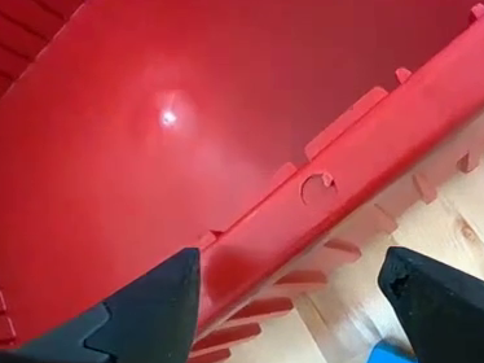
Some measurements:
Q: Which way do you shift the gripper sideways to widen the gap between it and the bin near column 122, row 113?
1. right
2. left
A: 1.
Q: Hey, if I nudge the gripper 50cm forward, are the fingertips going to end up past the bin near column 122, row 113?
1. No
2. Yes
A: 2.
